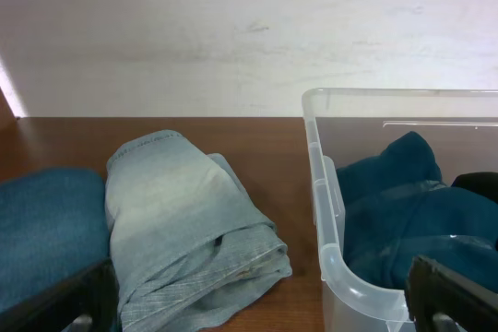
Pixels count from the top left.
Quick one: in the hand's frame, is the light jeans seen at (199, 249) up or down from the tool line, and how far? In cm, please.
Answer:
10.7 centimetres down
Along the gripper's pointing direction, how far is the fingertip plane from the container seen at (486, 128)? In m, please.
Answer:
0.268 metres
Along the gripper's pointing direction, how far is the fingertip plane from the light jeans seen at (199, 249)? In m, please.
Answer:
0.131 metres
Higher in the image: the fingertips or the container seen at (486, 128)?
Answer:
the container seen at (486, 128)
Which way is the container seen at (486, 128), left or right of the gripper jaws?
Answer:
right
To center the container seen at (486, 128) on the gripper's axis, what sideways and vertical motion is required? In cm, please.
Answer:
26.4 centimetres right, 4.3 centimetres down
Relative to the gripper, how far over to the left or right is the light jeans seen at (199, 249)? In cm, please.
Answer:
5.6 centimetres left
